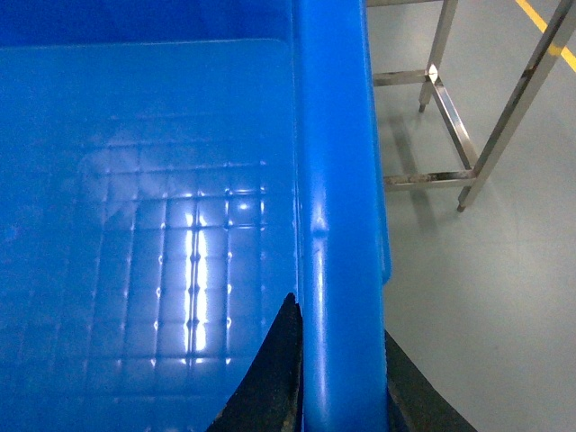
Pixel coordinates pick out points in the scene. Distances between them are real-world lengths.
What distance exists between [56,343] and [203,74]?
0.210 metres

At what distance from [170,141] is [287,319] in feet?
0.719

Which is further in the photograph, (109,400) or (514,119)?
(514,119)

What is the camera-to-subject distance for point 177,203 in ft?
0.816

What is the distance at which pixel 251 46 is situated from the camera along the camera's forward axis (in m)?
0.271

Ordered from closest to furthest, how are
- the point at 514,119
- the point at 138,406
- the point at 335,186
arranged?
1. the point at 335,186
2. the point at 138,406
3. the point at 514,119

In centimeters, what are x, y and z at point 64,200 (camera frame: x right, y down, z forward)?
(-16.3, -1.6, 25.0)

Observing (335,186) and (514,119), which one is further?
(514,119)

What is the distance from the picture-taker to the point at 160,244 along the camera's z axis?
0.791 feet

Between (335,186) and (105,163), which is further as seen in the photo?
(105,163)

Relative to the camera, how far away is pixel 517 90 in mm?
886

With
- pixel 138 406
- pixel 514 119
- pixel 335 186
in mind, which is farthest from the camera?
pixel 514 119

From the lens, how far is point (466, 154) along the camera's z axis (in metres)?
1.102

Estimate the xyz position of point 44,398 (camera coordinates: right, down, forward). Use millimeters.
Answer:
(-151, 105, 214)

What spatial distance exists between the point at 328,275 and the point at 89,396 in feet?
0.702

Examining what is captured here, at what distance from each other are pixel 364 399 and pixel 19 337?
0.247m

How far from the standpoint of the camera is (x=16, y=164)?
0.255 meters

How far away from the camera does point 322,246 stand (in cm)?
7.5

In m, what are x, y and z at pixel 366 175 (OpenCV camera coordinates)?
(0.015, -0.010, 0.077)

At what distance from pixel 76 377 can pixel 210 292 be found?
9.5cm

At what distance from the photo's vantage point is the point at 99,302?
0.231 metres

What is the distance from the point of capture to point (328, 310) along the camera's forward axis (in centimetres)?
7.2

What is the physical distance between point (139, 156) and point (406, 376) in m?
0.246
